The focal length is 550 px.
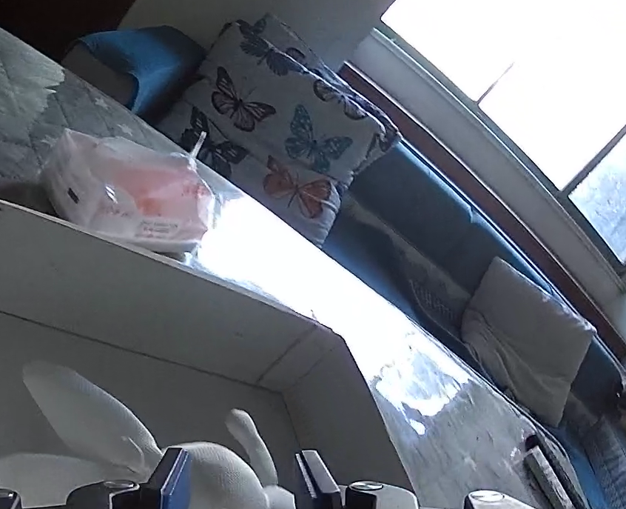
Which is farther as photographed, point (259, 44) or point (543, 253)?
point (543, 253)

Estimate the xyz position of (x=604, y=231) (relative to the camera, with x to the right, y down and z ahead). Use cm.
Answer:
(168.9, -17.9, 286.2)

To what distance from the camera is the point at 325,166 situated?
1.687 metres

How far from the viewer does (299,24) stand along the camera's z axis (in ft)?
6.185

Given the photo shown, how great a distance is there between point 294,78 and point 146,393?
1474mm

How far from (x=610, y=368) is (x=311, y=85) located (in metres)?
1.771

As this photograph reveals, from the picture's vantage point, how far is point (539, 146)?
8.934ft

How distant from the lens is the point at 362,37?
6.260ft

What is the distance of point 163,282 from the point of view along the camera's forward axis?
0.290 metres

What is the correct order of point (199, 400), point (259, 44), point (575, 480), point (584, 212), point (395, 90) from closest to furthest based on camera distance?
1. point (199, 400)
2. point (575, 480)
3. point (259, 44)
4. point (395, 90)
5. point (584, 212)

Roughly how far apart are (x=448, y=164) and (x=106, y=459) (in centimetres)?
226.3

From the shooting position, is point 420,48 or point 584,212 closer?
point 420,48

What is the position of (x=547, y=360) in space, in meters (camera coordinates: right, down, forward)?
(0.928, 0.383, 1.987)

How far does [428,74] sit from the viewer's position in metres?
2.445

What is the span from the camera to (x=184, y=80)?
1594 millimetres

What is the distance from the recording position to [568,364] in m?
1.988

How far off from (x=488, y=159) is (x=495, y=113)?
11.34 inches

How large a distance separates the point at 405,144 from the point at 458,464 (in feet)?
5.584

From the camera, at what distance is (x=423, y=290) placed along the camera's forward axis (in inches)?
79.42

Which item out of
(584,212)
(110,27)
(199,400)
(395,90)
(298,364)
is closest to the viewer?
(199,400)

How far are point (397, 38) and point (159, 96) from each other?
1483 mm

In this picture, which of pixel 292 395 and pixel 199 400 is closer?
pixel 199 400

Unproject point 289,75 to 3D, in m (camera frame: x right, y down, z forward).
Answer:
(-0.061, -0.550, 1.631)
